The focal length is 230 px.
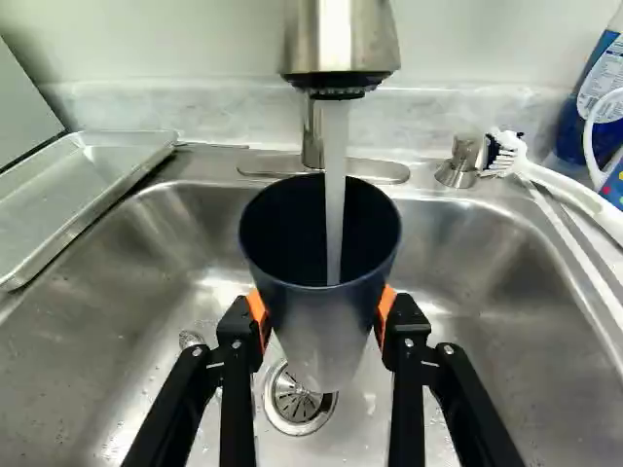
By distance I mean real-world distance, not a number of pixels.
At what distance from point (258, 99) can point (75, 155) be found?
0.356 metres

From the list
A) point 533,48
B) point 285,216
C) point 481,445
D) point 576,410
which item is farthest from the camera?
point 533,48

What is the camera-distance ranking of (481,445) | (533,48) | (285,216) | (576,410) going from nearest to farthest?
(481,445) < (285,216) < (576,410) < (533,48)

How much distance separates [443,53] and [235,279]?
1.627ft

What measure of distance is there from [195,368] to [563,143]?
477 mm

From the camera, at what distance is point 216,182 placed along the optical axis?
345 millimetres

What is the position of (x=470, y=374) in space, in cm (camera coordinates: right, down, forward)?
(6.9, 6.1, 10.6)

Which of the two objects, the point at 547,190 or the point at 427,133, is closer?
the point at 547,190

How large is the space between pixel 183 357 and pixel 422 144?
41.4 cm

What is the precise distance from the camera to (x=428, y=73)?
337mm

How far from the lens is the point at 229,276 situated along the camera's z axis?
1.501 feet

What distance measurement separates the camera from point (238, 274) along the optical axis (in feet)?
1.494

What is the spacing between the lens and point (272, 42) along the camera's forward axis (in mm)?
335

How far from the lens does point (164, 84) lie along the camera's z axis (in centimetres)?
37.7

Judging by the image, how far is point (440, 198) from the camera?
0.308 metres

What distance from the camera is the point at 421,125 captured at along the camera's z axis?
36.2cm

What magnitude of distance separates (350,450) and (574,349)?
10.93 inches

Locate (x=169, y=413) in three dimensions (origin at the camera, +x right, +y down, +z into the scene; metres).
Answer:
(-0.060, 0.068, 0.091)

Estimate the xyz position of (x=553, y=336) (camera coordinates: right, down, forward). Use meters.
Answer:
(0.236, 0.095, 0.230)

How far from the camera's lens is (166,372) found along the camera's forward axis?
0.358m

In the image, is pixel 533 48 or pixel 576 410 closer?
pixel 576 410

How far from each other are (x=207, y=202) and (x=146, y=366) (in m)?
0.271

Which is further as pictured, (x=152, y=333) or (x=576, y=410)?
(x=152, y=333)
